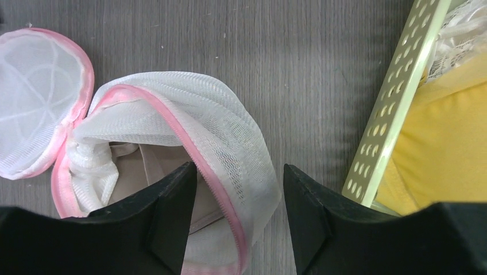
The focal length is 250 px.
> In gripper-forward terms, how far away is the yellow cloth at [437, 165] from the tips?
1.2 centimeters
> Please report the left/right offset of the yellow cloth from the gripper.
Right by 13.6 centimeters
